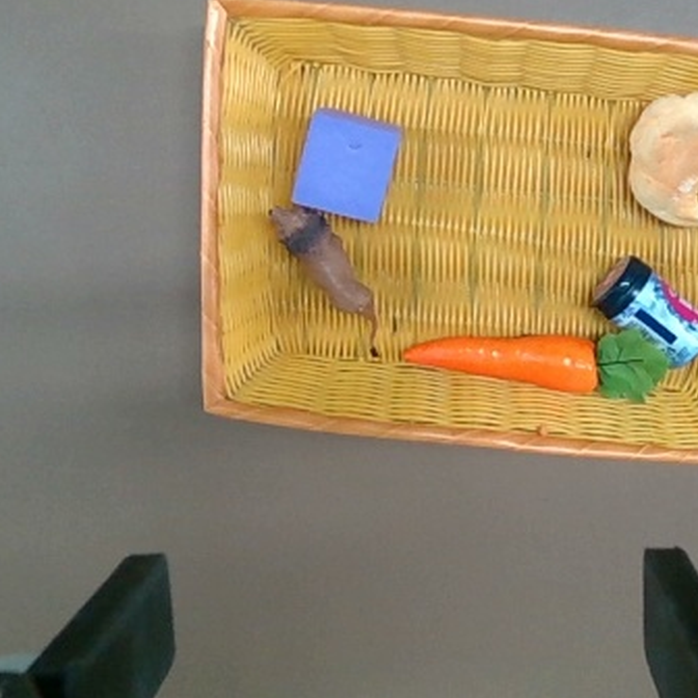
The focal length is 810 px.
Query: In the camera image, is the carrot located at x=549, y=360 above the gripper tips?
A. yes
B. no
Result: A
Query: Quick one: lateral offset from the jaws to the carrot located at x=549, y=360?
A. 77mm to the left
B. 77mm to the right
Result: B
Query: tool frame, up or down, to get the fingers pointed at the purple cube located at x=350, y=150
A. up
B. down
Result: A
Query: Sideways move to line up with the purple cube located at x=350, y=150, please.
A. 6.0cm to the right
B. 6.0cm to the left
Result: B
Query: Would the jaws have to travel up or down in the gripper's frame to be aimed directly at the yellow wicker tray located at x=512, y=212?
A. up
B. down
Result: A
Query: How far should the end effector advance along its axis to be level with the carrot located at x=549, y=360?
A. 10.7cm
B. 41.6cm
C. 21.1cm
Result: B
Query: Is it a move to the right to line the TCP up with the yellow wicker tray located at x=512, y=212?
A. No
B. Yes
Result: B
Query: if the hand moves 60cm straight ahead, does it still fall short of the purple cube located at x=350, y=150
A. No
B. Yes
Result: A
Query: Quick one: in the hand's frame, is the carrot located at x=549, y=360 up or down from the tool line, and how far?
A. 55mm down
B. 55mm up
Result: A
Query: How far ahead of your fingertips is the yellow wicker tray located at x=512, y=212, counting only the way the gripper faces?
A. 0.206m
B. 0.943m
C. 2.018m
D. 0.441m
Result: D
